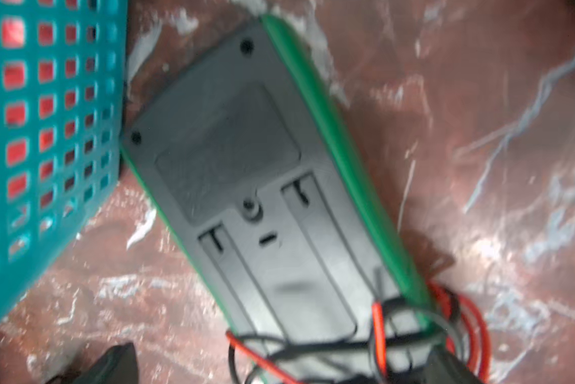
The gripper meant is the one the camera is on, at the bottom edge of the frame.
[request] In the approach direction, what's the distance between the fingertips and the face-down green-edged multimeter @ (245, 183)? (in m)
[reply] Approx. 0.053 metres
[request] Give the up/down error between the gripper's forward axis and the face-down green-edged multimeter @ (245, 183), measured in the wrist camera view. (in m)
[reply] Up: 0.024 metres
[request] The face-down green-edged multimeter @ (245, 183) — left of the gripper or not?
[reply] Yes
